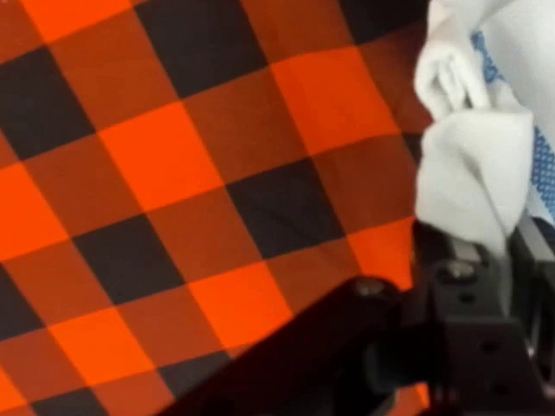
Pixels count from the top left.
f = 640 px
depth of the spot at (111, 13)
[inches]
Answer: 9.9 in
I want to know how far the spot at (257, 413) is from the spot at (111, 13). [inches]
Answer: 7.9 in
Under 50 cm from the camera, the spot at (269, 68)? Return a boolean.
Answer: True
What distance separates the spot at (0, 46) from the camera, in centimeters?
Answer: 26.9 cm
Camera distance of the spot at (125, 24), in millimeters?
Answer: 252 mm
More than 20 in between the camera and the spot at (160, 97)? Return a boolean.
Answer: False
